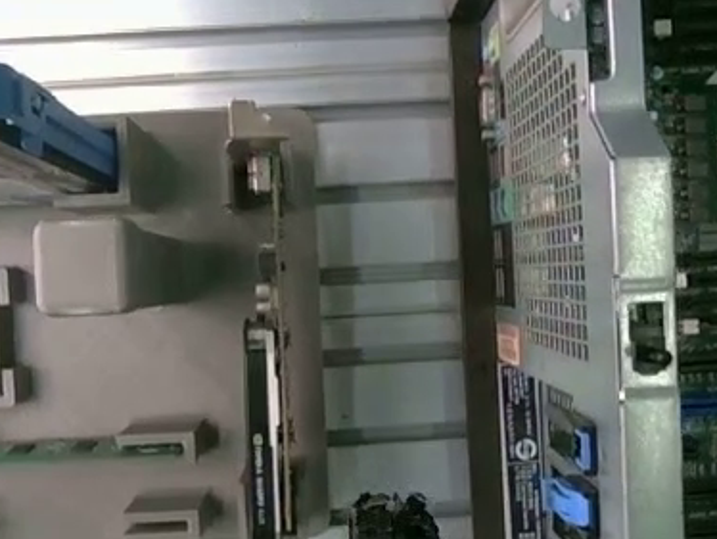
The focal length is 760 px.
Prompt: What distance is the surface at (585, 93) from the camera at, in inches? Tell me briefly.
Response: About 8.8 inches.

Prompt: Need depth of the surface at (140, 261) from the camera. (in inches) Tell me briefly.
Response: Roughly 9.8 inches from the viewpoint.

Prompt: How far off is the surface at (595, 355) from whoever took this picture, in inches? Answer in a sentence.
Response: The camera is 8.9 inches from the surface at (595, 355).

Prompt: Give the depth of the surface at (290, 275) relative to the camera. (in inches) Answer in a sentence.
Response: It's 14.4 inches away.

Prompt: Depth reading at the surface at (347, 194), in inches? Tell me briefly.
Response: Approximately 14.7 inches.

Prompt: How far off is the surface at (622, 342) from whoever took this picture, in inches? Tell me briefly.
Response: 8.2 inches.

